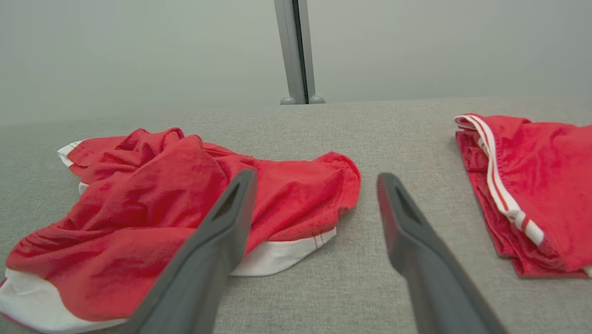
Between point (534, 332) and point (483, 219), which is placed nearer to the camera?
point (534, 332)

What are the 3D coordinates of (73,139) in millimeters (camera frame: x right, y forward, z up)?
(-304, 436, 37)

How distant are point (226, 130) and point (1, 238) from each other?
23.7cm

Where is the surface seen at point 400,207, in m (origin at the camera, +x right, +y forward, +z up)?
(0.030, 0.087, -0.012)

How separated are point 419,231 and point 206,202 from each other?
0.171 meters

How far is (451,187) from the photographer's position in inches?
10.11

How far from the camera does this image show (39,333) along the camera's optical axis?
20.9 centimetres

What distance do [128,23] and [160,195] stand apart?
0.649 meters

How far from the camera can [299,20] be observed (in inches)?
25.26

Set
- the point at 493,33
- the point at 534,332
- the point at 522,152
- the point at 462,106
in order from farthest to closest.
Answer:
the point at 493,33 → the point at 462,106 → the point at 522,152 → the point at 534,332

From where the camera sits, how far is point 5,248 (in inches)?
10.79

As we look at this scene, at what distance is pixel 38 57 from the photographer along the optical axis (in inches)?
30.76

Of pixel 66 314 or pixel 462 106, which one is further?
pixel 462 106

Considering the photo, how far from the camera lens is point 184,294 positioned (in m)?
0.065

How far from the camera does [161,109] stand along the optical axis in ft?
2.664

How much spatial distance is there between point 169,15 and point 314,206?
629 millimetres

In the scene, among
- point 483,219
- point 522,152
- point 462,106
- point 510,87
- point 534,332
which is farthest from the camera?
point 510,87

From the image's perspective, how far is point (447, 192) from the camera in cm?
25.2

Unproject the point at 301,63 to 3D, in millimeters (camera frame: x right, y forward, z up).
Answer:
(13, 701, 237)

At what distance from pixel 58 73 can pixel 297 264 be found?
89.0 cm

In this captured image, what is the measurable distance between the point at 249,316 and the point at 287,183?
91 mm

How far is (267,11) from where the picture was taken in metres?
0.629

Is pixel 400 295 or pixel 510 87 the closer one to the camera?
pixel 400 295
